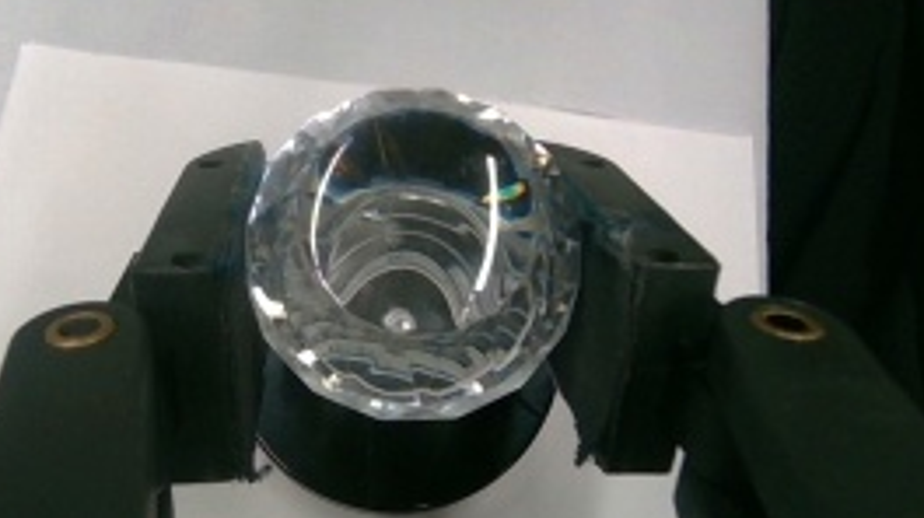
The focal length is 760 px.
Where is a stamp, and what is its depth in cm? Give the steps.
Pixel: (411, 267)
Edge pixels: (253, 301), (572, 301)
Span in pixels = 572 - 253 = 319 px
Real span: about 3.6 cm
Depth = focal length * real span / span in pixels = 760 * 3.6 / 319 = 8.6 cm
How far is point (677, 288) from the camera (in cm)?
7.7
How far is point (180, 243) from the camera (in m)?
0.082
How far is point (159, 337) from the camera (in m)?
0.079
